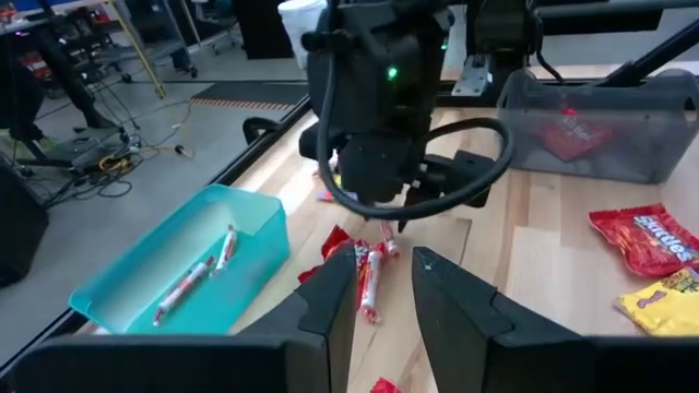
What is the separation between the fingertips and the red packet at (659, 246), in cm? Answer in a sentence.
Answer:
The distance from the fingertips to the red packet at (659, 246) is 33.6 centimeters.
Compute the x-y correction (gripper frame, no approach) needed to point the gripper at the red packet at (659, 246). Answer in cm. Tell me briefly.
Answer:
You'd move 26.4 centimeters right and 9.1 centimeters down.
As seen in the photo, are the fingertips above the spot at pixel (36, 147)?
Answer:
No.
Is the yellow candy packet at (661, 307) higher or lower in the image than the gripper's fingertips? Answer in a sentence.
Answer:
In the image, the yellow candy packet at (661, 307) appears lower than the gripper's fingertips.
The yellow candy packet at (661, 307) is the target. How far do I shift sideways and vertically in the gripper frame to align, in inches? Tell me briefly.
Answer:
It's 8.9 inches right and 4.5 inches down.
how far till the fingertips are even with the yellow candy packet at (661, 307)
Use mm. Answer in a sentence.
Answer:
The fingertips would come level with the yellow candy packet at (661, 307) after a forward move of 129 millimeters.
